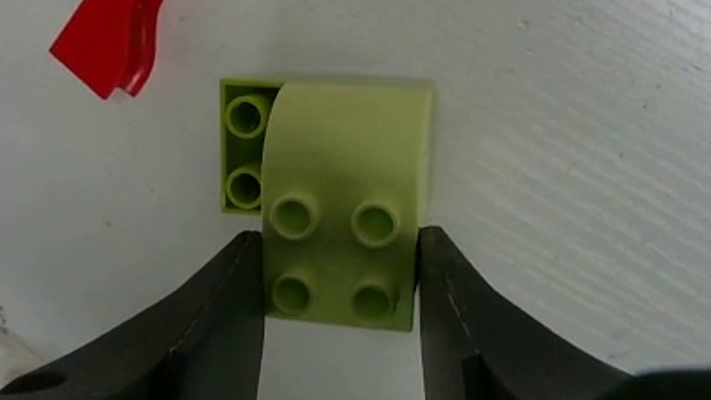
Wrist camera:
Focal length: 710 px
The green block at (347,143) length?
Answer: About 4.9 cm.
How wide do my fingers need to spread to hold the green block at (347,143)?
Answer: About 3.2 cm.
